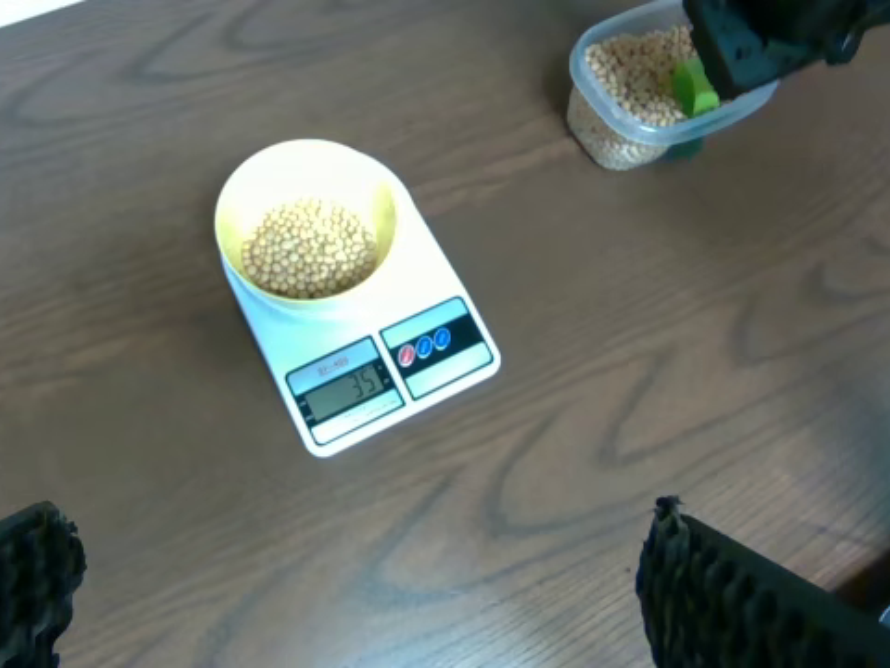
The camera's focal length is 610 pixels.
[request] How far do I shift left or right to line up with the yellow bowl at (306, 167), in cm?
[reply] 4.1 centimeters left
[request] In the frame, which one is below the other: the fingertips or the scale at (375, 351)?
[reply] the fingertips
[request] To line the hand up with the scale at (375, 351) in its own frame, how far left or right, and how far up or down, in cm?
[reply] 0.7 centimeters right / 12.5 centimeters down
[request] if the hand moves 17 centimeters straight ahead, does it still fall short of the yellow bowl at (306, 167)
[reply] yes
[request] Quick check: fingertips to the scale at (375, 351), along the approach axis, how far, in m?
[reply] about 0.304 meters
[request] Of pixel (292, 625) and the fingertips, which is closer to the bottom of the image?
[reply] pixel (292, 625)
